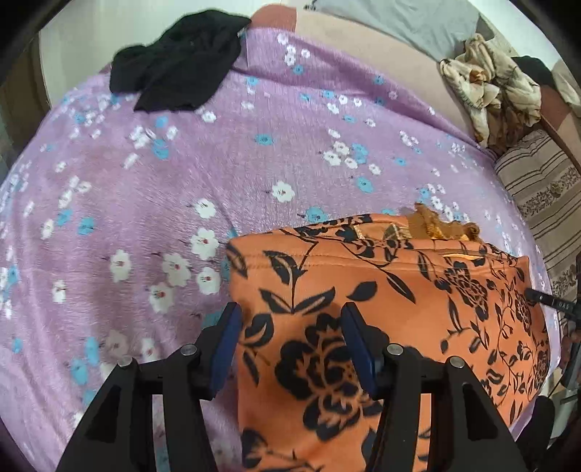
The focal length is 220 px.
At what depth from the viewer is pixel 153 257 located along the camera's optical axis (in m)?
0.136

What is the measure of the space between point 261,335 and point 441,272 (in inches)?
6.62

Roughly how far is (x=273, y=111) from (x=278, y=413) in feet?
1.115

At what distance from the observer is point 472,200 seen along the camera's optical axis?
311 millimetres

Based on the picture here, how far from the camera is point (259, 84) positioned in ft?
0.999

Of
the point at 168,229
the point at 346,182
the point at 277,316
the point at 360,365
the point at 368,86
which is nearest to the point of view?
the point at 360,365

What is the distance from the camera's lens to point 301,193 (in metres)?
0.211

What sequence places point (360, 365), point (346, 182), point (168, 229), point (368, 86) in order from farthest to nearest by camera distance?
point (368, 86)
point (346, 182)
point (168, 229)
point (360, 365)

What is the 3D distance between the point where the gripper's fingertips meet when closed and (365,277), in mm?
53

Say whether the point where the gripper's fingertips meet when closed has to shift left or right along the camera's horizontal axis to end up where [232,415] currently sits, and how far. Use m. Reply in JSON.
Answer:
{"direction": "left", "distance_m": 0.033}

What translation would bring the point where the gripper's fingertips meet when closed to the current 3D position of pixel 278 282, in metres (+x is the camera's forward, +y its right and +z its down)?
(-0.007, -0.006, -0.016)

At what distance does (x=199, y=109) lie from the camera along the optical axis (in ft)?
0.837

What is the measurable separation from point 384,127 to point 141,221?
15.97 inches

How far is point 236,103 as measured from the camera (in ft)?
0.894

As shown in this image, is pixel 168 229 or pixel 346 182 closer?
pixel 168 229

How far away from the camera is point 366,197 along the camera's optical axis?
0.230 meters

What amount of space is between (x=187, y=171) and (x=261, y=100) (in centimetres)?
19.0

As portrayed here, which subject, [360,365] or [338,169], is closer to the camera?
[360,365]

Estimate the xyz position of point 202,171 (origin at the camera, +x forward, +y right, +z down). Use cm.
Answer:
(19.6, -8.5, -7.6)

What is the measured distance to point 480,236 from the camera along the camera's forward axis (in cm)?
26.3

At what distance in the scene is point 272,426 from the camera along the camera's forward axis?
0.277 ft

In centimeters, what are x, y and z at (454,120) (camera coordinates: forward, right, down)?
(40.5, 44.8, -35.0)

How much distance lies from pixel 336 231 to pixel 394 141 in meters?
0.266

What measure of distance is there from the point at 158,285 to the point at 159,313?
0.019 metres

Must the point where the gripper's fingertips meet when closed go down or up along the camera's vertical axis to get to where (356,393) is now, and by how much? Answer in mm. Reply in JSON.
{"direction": "down", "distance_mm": 42}

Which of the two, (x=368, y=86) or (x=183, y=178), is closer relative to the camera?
(x=183, y=178)

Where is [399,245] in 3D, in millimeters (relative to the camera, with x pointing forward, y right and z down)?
(180, 97, -3)
